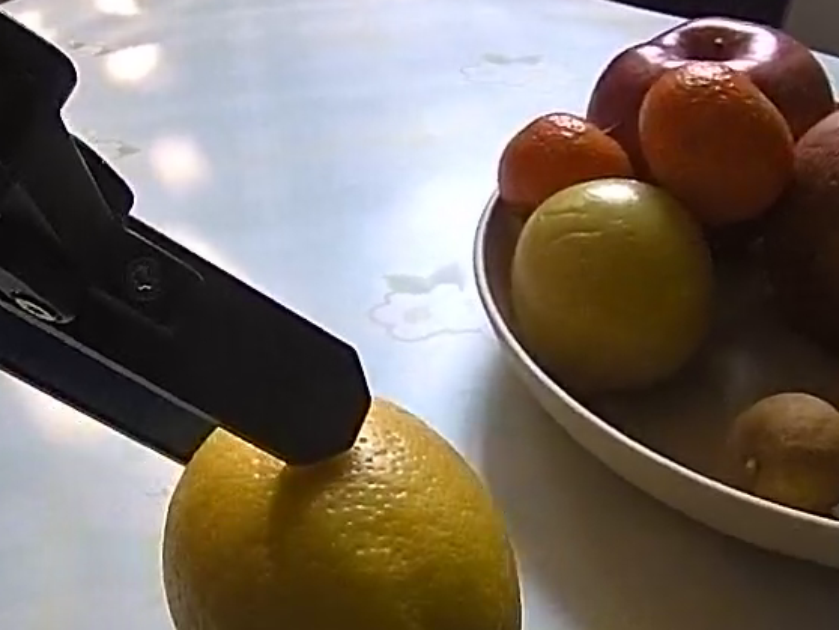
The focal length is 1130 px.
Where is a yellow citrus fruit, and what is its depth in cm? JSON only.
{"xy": [348, 593], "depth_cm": 12.7}
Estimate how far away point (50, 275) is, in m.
0.125
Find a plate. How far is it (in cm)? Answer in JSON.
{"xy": [707, 396], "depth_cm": 25.2}
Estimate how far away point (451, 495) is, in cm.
13.7
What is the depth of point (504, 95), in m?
0.404
